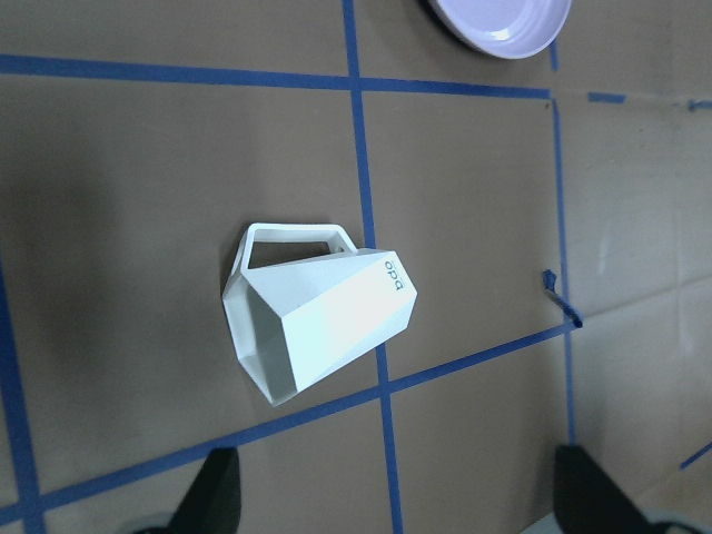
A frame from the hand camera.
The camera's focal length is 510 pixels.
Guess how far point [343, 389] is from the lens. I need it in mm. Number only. 390
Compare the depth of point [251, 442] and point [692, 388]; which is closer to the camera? point [251, 442]
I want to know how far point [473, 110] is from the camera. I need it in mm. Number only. 453
